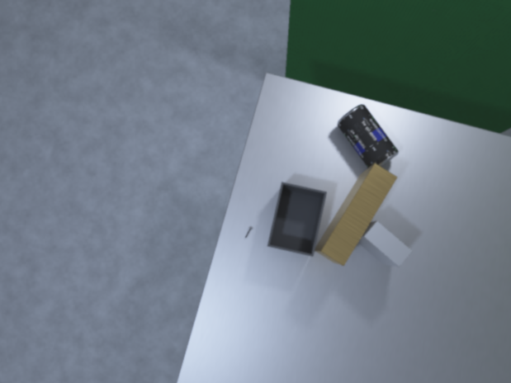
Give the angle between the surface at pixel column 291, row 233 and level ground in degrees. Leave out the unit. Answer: 0
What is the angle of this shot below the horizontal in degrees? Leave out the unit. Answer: 82
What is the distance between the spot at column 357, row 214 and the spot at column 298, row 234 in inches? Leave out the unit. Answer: 6.2
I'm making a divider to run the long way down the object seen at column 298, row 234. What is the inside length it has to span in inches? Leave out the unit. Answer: 4.5
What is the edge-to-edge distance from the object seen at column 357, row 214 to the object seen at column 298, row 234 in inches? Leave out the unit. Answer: 0.2
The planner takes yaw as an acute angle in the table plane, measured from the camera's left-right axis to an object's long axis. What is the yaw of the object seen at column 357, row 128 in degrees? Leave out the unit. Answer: 56
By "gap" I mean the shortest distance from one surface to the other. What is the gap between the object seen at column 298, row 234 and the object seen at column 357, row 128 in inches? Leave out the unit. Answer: 4.0
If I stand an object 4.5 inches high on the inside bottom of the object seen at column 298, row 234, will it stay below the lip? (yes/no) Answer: no
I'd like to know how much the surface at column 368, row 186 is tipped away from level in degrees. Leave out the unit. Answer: 0
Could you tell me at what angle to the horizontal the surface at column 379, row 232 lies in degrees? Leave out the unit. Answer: 0
